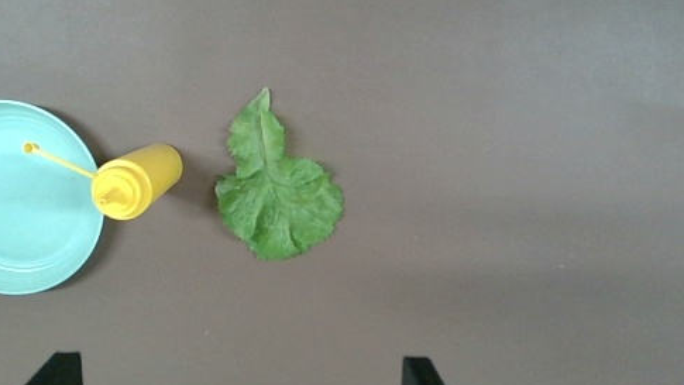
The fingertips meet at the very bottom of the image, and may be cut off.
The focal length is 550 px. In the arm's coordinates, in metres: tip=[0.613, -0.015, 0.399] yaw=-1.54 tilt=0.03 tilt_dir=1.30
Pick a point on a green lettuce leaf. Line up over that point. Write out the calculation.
Green lettuce leaf: at (281, 202)
Where the gripper would land: (279, 188)
Error right in the picture ~ 0.002 m
Error up in the picture ~ -0.014 m
Picture right, in the arm's axes = (cos(yaw), sin(yaw)) = (cos(-1.54), sin(-1.54)) = (0.031, -1.000)
Picture up, in the arm's axes = (-sin(yaw), cos(yaw)) = (1.000, 0.031)
Move = error right * picture right + error up * picture up = 0.002 * (0.031, -1.000) + (-0.014) * (1.000, 0.031) = (-0.014, -0.002) m
Goal = tip + move = (0.613, -0.015) + (-0.014, -0.002) = (0.599, -0.017) m
Distance to move = sqrt((-0.014)**2 + (-0.002)**2) = 0.014 m
Already lined up (within 0.02 m)? 0.014 < 0.02, so yes
